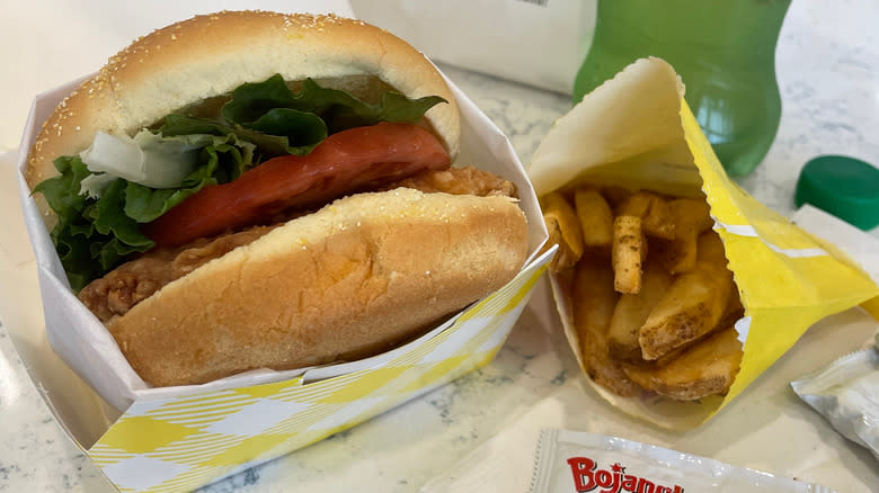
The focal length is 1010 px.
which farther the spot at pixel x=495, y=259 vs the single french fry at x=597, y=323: single french fry at x=597, y=323
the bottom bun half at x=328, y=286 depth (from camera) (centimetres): 24.6
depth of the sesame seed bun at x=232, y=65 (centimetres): 25.1
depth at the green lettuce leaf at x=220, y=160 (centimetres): 26.2
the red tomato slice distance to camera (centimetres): 25.5
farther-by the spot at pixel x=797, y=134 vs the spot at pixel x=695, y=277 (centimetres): 13.3
